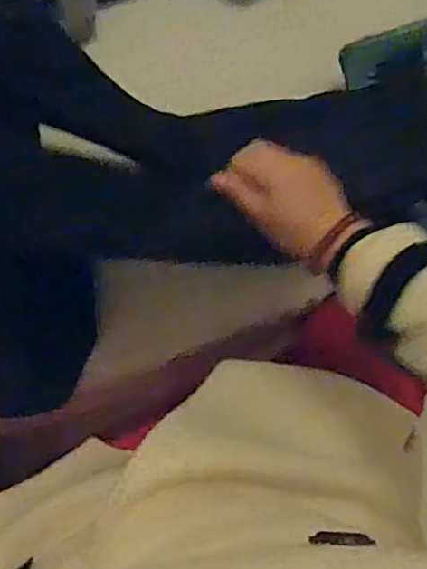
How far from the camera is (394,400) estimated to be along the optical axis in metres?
0.619

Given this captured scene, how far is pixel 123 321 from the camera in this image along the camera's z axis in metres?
0.659

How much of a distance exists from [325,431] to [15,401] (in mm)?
311

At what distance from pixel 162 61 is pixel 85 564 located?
21.93 inches

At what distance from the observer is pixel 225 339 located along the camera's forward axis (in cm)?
67.7

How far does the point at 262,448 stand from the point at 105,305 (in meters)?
0.231

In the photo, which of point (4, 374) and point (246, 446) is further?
point (4, 374)

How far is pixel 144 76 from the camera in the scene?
736mm

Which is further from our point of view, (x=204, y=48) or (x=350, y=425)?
(x=204, y=48)

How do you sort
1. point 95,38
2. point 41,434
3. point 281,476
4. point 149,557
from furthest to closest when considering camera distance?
point 95,38 → point 41,434 → point 281,476 → point 149,557

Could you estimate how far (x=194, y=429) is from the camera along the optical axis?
521mm

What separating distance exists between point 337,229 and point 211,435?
19.5 cm

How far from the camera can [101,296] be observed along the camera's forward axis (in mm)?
649

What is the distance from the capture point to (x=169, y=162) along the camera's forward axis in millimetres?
642

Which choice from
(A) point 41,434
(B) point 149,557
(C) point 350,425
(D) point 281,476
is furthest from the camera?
(A) point 41,434

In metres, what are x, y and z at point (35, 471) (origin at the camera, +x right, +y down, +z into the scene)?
(-0.187, 0.195, 0.647)

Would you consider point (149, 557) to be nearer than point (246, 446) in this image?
Yes

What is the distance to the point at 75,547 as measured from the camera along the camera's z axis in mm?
453

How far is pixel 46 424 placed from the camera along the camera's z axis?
64.8 cm

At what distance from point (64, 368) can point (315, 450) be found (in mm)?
271

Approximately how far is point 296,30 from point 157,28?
172mm

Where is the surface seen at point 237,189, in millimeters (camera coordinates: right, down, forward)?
(18, -76, 499)

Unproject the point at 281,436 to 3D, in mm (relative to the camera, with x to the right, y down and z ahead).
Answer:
(55, 126, 532)
